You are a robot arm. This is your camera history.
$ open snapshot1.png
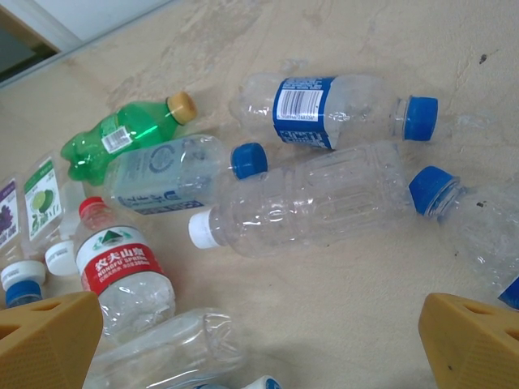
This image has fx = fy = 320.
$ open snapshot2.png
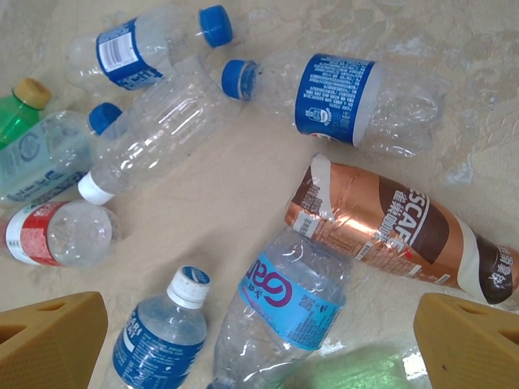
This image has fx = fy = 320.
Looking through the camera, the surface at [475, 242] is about 18.3 centimetres away.
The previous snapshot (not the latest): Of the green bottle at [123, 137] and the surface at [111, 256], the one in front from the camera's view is the surface at [111, 256].
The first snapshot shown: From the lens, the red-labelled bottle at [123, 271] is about 24.3 centimetres away.
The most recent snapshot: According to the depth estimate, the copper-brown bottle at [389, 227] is 18.2 centimetres from the camera.
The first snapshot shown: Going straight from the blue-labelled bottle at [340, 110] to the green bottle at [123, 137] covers 21.8 centimetres.
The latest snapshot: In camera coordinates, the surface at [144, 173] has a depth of 27.0 centimetres.
